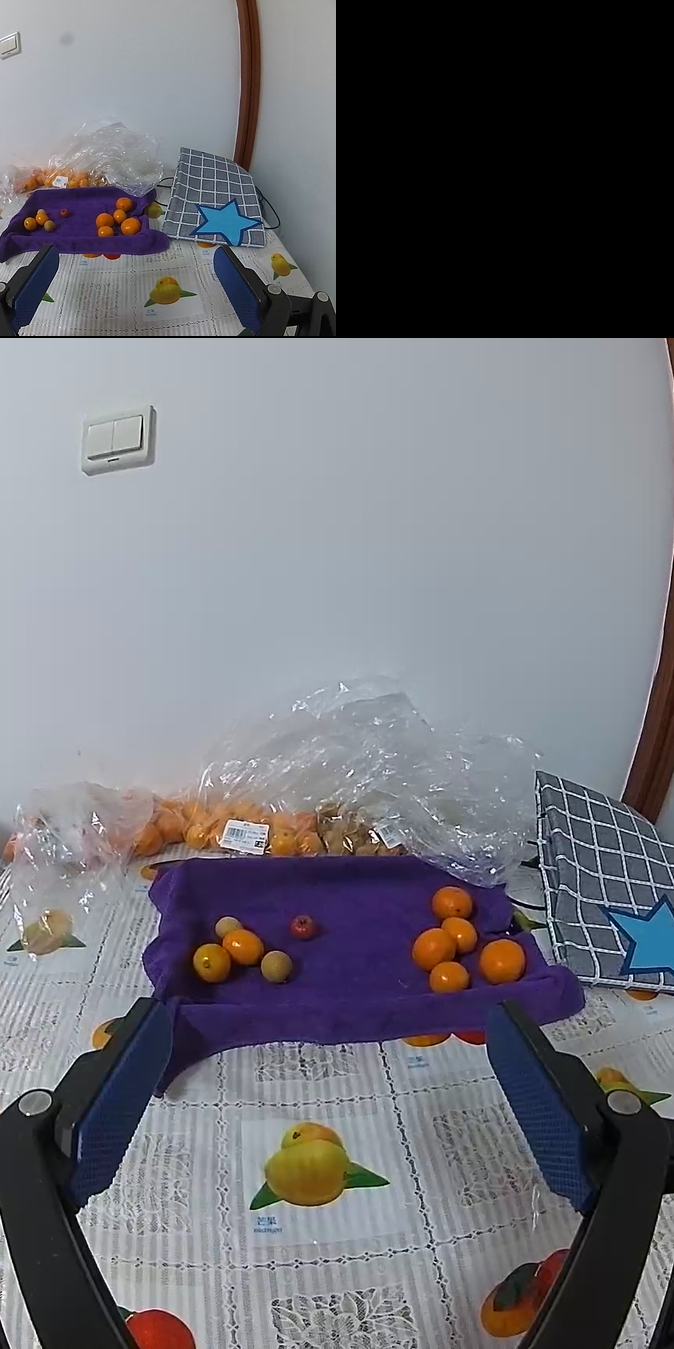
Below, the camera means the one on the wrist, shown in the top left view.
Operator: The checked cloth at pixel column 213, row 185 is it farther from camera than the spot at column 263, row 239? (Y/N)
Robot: Y.
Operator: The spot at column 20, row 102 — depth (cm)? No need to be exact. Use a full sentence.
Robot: The distance between the lens and the spot at column 20, row 102 is 53 centimetres.
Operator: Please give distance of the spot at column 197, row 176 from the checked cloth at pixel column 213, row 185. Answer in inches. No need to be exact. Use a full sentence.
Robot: The distance from the spot at column 197, row 176 to the checked cloth at pixel column 213, row 185 is 2 inches.
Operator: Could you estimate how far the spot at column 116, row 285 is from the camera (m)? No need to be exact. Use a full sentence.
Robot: The spot at column 116, row 285 has a depth from the camera of 0.29 metres.
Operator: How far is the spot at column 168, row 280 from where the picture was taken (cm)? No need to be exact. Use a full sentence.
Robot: The depth of the spot at column 168, row 280 is 31 centimetres.
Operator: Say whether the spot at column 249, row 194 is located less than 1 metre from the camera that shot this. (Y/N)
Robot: Y.
